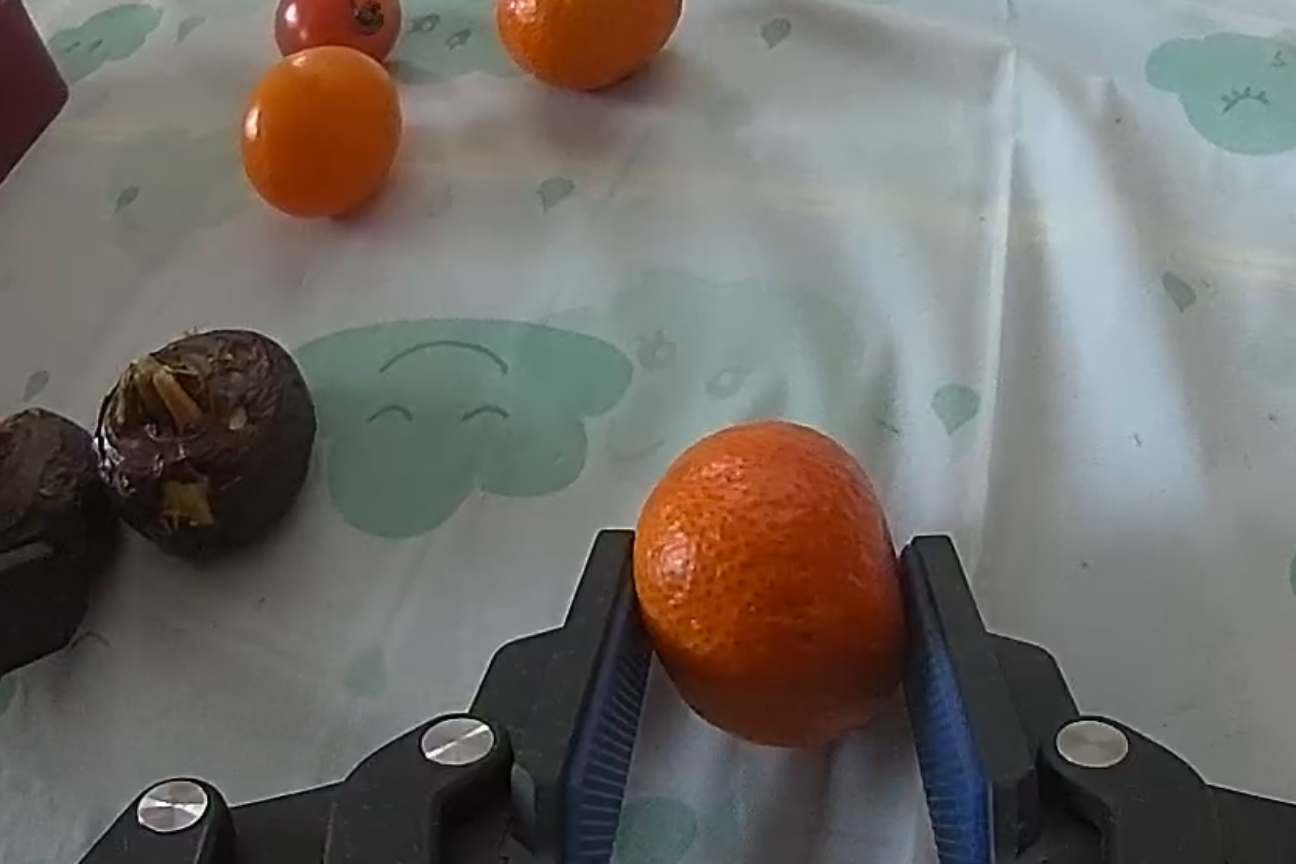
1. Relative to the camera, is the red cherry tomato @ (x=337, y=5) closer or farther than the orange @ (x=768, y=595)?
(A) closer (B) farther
B
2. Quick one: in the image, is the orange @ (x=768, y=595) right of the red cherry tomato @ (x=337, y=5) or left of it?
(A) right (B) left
A
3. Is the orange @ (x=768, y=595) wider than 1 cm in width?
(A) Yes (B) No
A
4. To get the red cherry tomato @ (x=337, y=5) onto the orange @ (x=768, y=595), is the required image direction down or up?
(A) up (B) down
B
